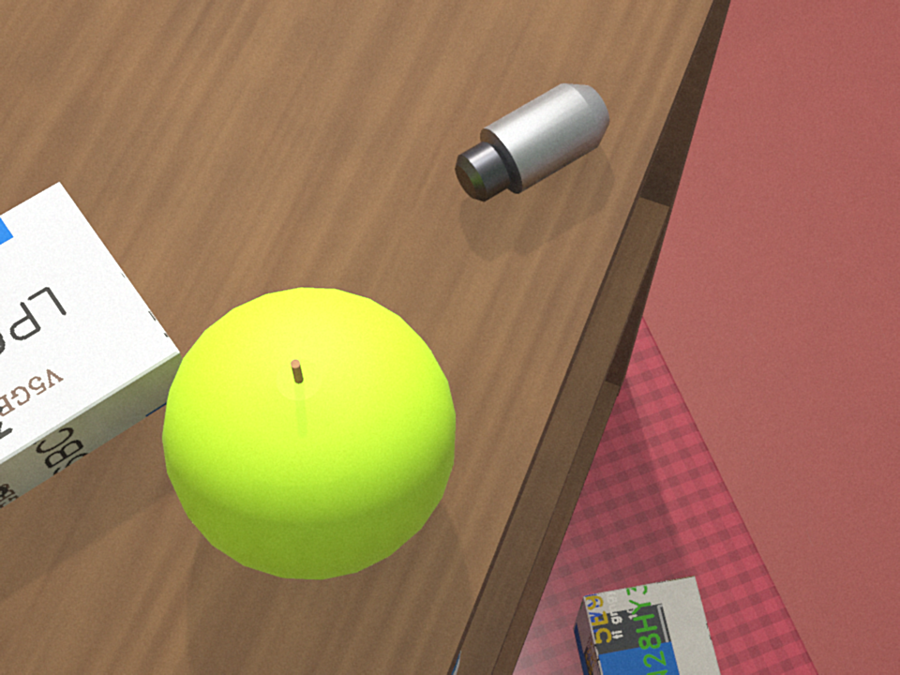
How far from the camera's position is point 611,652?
2.719 ft

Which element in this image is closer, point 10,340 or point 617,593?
point 10,340

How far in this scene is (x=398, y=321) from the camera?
40.3cm

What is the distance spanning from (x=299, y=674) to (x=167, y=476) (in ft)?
0.240

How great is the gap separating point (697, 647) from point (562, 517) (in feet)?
0.441

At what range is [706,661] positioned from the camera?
82.7 centimetres

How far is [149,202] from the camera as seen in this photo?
1.584 feet

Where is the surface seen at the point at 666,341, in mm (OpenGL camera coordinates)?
(255, -5, -1726)

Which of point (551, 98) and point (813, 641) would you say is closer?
point (551, 98)

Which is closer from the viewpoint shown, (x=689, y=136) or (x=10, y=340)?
(x=10, y=340)

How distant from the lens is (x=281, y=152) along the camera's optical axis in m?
0.491

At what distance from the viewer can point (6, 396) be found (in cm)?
42.3

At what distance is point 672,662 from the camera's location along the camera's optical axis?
0.826 metres

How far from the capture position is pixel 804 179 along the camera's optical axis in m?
1.821

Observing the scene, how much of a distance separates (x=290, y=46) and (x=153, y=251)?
9.1 centimetres

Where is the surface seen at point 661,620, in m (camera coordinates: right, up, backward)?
(0.121, -0.161, -0.837)

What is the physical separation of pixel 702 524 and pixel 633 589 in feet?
0.381
